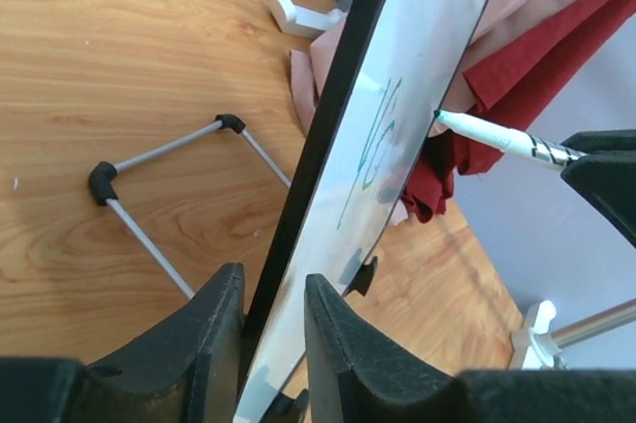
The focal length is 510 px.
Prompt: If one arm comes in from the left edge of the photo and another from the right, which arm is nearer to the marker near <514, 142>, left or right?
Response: right

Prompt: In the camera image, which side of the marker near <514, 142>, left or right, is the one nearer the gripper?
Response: left

